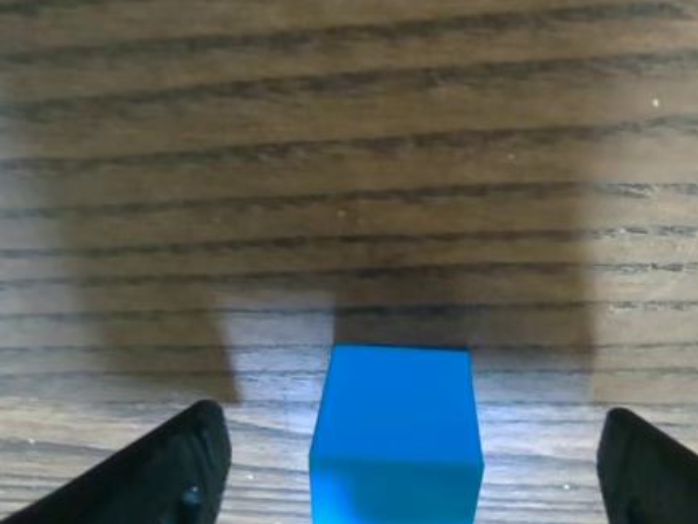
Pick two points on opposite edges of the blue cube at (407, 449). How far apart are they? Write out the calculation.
Real span ≈ 2.6 cm
Edge pixels: (310, 449), (481, 449)
Apparent span = 481 - 310 = 171 px
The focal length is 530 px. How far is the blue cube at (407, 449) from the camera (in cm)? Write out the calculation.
Distance = focal length · real span / apparent span = 530 · 2.6 / 171 = 8.1 cm
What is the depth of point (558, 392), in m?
0.105
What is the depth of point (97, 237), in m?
0.090
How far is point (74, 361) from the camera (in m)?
0.103
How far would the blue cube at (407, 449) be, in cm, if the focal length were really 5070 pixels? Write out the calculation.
Distance = focal length · real span / apparent span = 5070 · 2.6 / 171 = 77.1 cm
